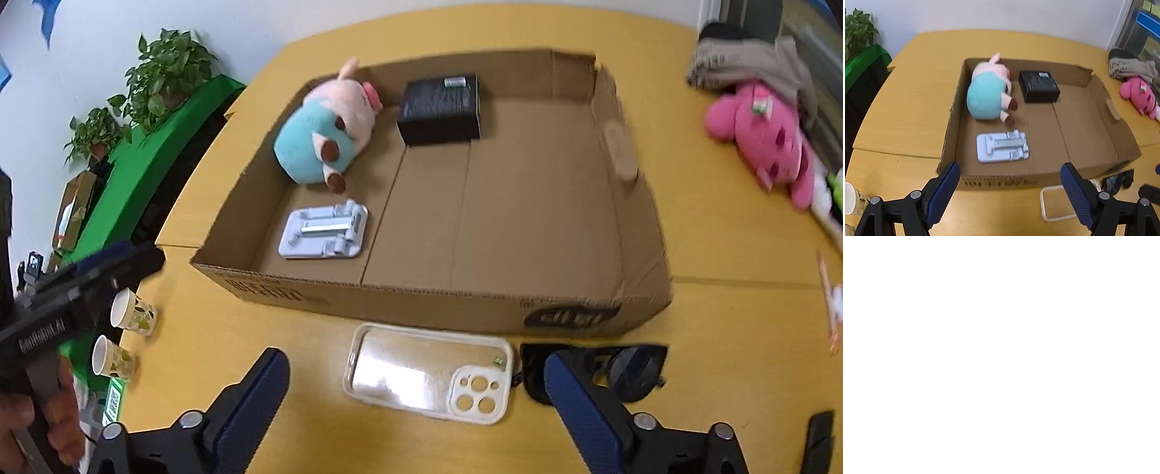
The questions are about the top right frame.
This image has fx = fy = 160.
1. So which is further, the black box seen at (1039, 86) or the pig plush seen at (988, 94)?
The black box.
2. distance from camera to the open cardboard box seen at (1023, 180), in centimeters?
23.9 centimeters.
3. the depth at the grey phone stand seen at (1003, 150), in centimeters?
31.5 centimeters.
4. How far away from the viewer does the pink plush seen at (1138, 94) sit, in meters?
0.472 meters.
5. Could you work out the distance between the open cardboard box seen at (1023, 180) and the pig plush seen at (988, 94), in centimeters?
17.9 centimeters.
